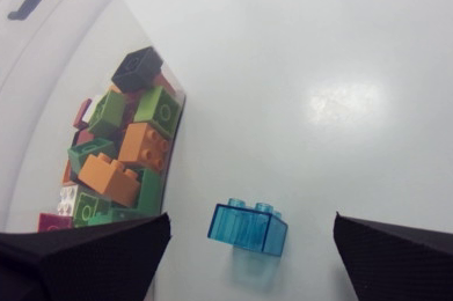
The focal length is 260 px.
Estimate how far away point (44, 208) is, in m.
0.09
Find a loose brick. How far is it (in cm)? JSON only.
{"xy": [248, 226], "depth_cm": 12.4}
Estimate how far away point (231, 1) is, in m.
0.28
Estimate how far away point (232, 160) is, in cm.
18.0
